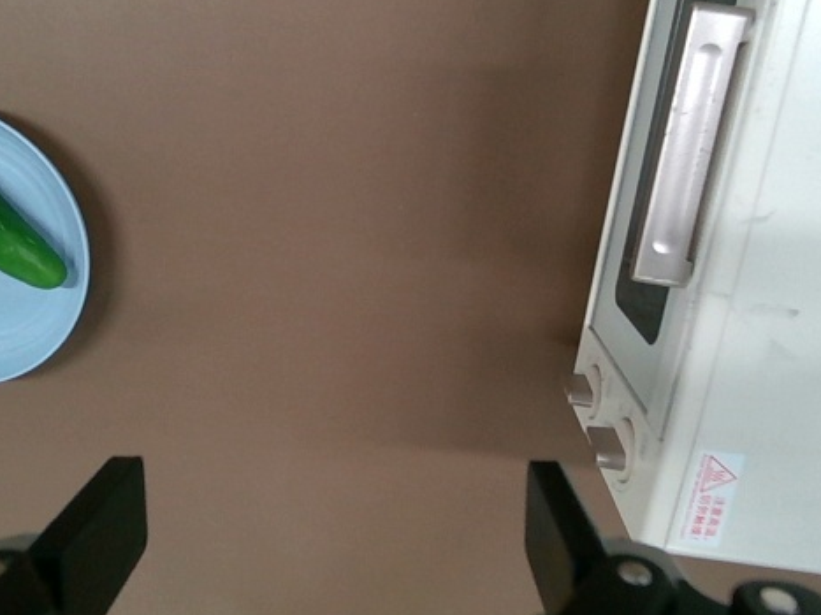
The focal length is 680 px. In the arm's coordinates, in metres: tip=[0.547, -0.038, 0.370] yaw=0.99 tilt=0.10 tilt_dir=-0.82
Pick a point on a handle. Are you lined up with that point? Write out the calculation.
Handle: pixel (718, 28)
Spot straight below the gripper: (391, 193)
Error right in the image ~ 0.153 m
Error up in the image ~ 0.105 m
Image right, in the arm's axes = (cos(yaw), sin(yaw)) = (cos(0.99), sin(0.99)) = (0.549, 0.836)
Image up, in the arm's axes = (-sin(yaw), cos(yaw)) = (-0.836, 0.549)
Move = error right * image right + error up * image up = 0.153 * (0.549, 0.836) + 0.105 * (-0.836, 0.549) = (-0.004, 0.186) m
Target = tip + move = (0.547, -0.038) + (-0.004, 0.186) = (0.543, 0.148) m
Distance to move = sqrt((-0.004)**2 + 0.186**2) = 0.186 m
Lined up (within 0.02 m)? 0.186 >= 0.02, so no
